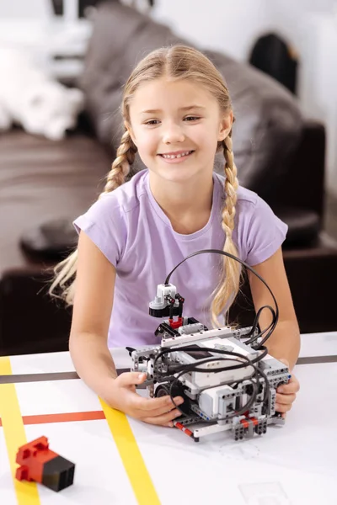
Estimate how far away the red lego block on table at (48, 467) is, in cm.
149.5
